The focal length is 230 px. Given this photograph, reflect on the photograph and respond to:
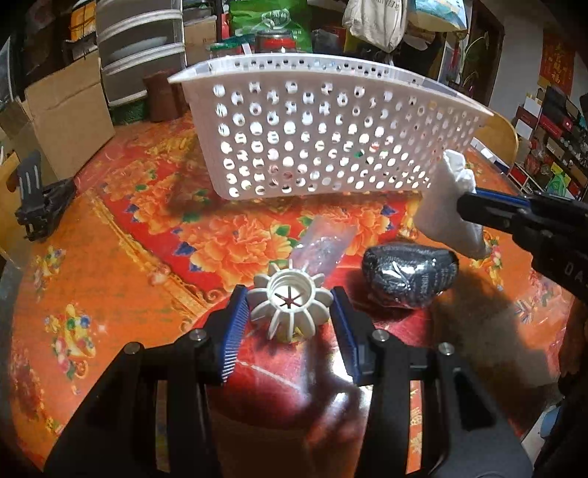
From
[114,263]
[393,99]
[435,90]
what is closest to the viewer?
[393,99]

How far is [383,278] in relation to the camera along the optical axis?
4.84 inches

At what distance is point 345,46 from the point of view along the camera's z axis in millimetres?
829

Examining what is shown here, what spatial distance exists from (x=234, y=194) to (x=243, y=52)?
3.148 feet

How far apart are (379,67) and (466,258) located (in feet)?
1.00

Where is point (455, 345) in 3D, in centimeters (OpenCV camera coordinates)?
(12.3, 8.2, 12.7)

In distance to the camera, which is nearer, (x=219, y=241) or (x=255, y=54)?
(x=219, y=241)

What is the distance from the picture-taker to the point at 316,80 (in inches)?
4.61

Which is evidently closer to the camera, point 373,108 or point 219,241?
point 373,108

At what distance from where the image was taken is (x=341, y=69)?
26.9 cm

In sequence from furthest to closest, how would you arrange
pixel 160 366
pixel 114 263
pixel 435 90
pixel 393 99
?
pixel 435 90, pixel 114 263, pixel 393 99, pixel 160 366

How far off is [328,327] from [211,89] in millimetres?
171

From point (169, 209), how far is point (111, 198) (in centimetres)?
10.5

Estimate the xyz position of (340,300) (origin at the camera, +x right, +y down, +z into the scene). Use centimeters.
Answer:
(2.3, 3.0, 10.8)

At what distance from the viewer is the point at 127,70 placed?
305 millimetres

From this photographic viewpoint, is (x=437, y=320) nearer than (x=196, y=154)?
Yes

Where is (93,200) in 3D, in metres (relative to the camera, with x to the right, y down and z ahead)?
(-0.268, -0.050, 0.214)

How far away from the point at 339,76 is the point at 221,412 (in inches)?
8.55

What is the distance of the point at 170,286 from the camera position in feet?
0.50

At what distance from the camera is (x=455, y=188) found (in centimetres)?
11.7

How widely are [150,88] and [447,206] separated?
0.52 m

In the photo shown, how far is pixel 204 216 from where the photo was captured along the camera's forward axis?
202 mm

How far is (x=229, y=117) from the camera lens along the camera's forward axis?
133 millimetres
